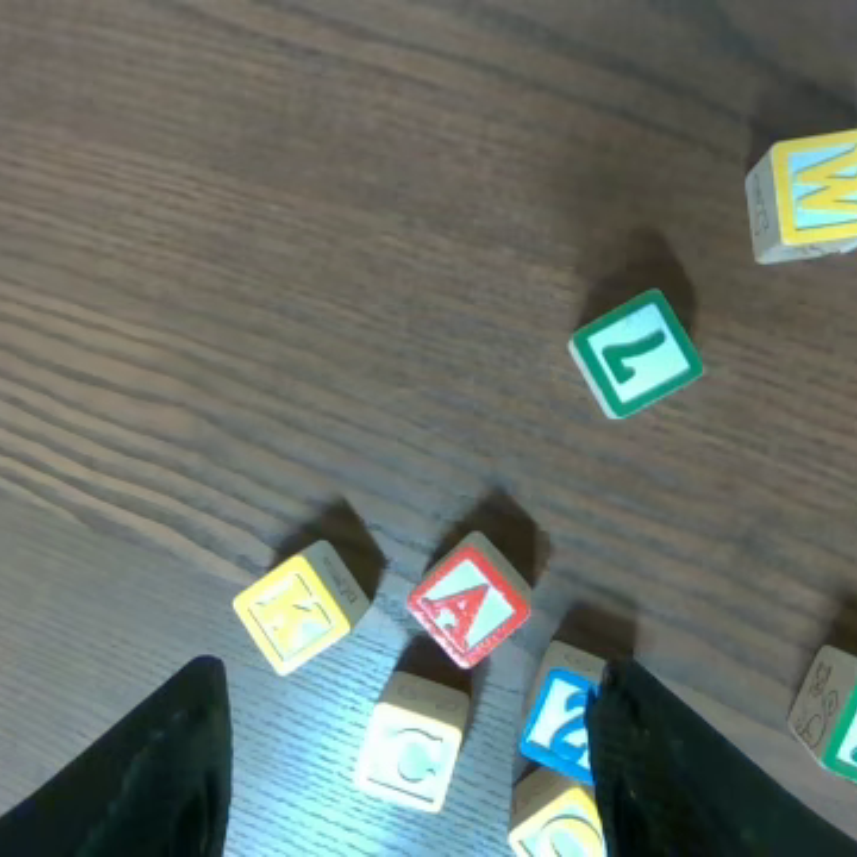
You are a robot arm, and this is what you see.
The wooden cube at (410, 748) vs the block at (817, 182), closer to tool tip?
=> The wooden cube
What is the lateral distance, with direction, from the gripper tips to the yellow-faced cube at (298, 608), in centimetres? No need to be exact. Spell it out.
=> Three centimetres to the left
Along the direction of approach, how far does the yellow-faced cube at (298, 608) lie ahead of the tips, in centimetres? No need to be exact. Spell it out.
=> Thirteen centimetres
